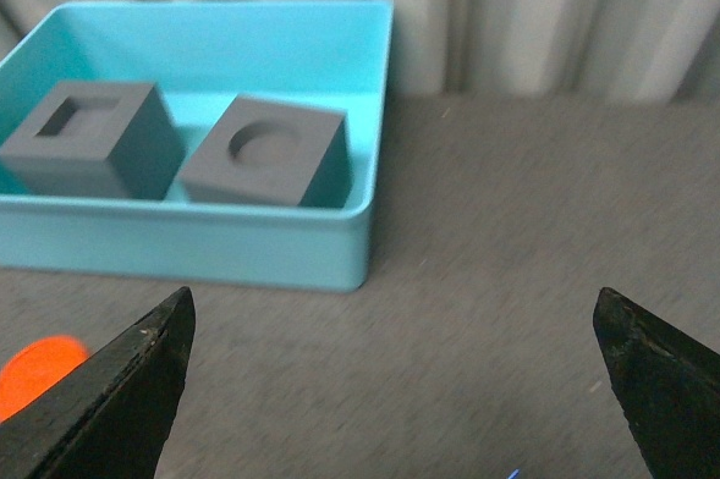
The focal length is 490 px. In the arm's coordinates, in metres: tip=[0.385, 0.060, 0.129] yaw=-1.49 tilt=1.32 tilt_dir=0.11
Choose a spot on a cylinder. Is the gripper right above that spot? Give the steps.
Cylinder: at (34, 373)
Going straight down, the gripper lands: below the image
Gap right in the image ≈ -0.176 m
Gap up in the image ≈ 0.052 m
Image right, in the arm's axes = (cos(yaw), sin(yaw)) = (cos(-1.49), sin(-1.49)) = (0.081, -0.997)
Image up, in the arm's axes = (-sin(yaw), cos(yaw)) = (0.997, 0.081)
Move = gap right × image right + gap up × image up = -0.176 × (0.081, -0.997) + 0.052 × (0.997, 0.081) = (0.038, 0.180) m
New position = tip + move = (0.385, 0.060) + (0.038, 0.180) = (0.423, 0.240) m
Distance to move = √(0.038² + 0.180²) = 0.184 m
Lined up (within 0.02 m)? 0.184 ≥ 0.02, so no
